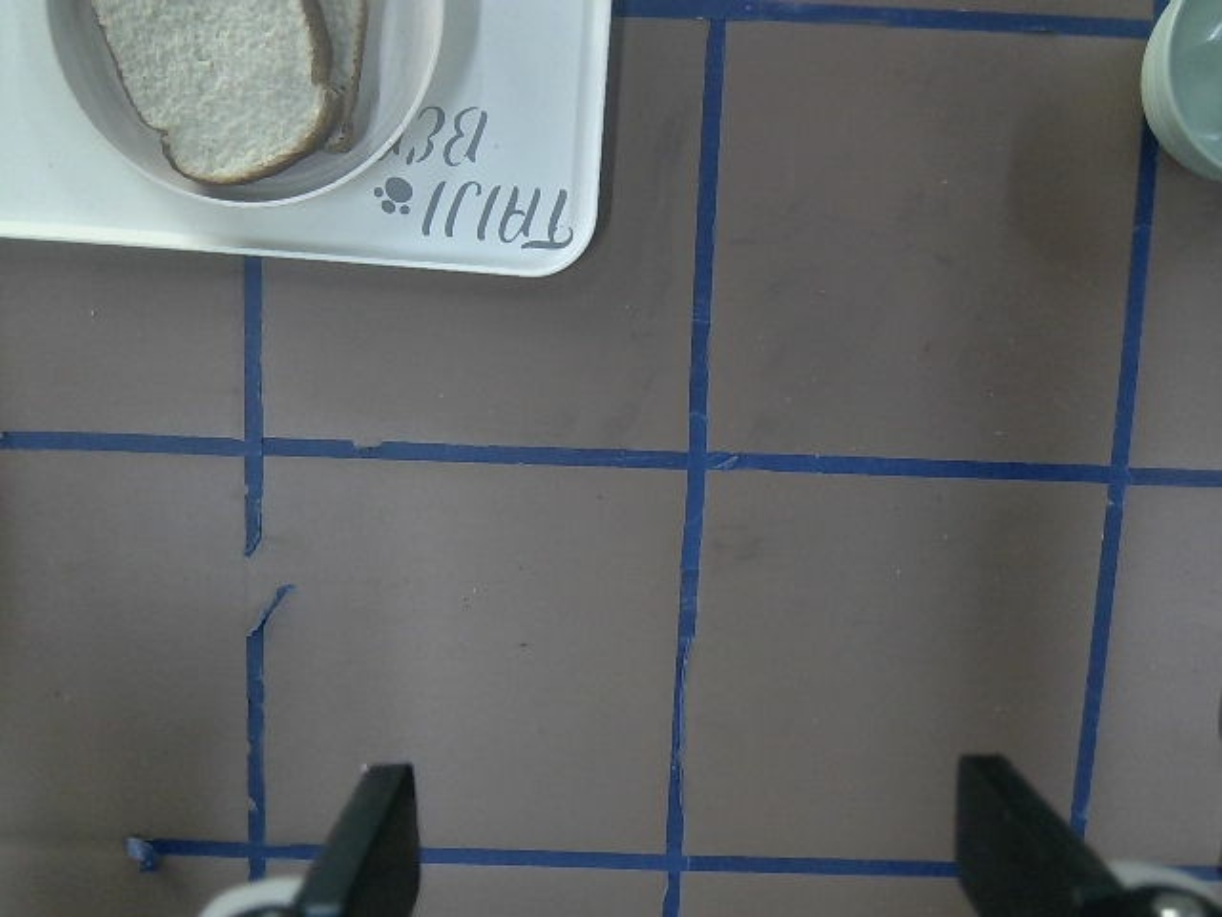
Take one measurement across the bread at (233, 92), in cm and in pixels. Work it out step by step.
Real size ≈ 10.3 cm
Edge pixels: (128, 92), (333, 92)
Size in the image = 333 - 128 = 205 px
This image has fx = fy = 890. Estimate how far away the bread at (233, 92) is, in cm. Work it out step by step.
Distance = focal length × real size / size in the image = 890 × 10.3 / 205 = 44.7 cm
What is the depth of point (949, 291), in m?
0.487
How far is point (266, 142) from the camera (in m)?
0.438
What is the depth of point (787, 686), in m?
0.514
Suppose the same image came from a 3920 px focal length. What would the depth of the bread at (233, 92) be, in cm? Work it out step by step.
Distance = focal length × real size / size in the image = 3920 × 10.3 / 205 = 197.0 cm
